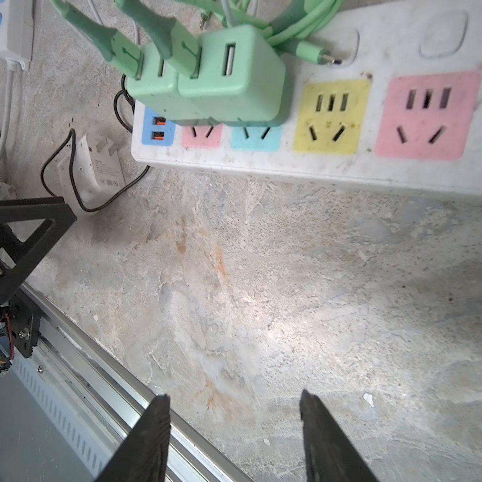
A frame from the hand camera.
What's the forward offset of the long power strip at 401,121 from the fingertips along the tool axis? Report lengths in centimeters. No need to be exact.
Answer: 8
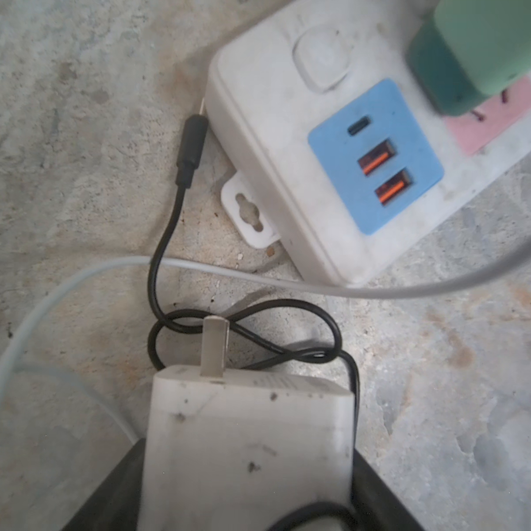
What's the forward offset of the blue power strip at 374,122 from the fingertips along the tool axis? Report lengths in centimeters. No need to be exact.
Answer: 4
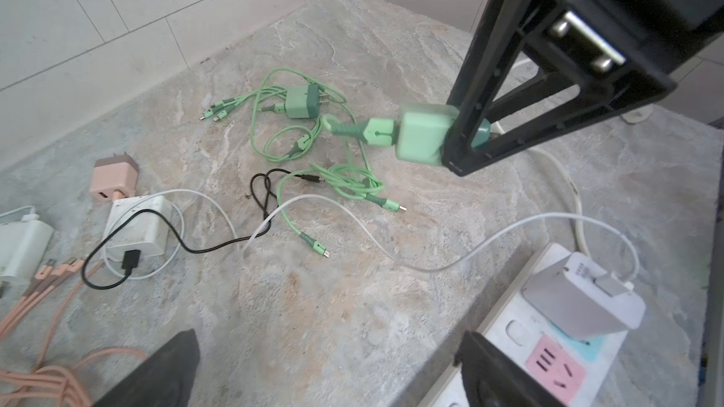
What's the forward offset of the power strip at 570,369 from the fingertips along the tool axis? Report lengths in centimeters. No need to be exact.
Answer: 7
